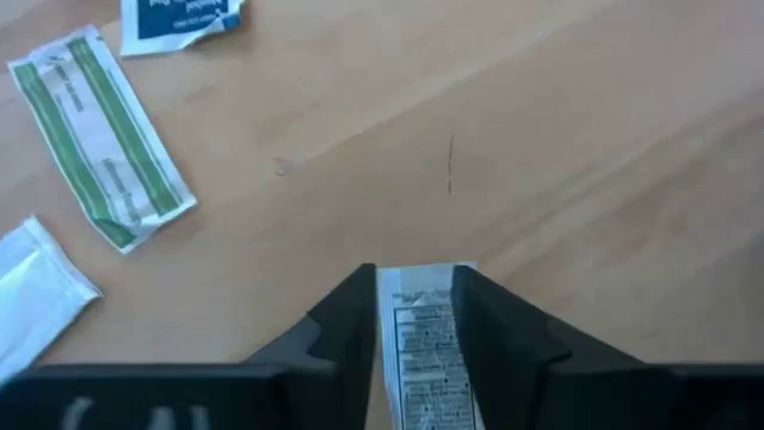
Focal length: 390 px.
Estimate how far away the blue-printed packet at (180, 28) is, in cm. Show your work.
Actual size ≈ 4.2 cm
Edge pixels: (122, 28), (232, 28)
Apparent size = 232 - 122 = 110 px
Distance = focal length × actual size / apparent size = 390 × 4.2 / 110 = 14.9 cm
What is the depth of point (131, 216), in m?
0.128
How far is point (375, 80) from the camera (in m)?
0.135
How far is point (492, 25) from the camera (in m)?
0.136
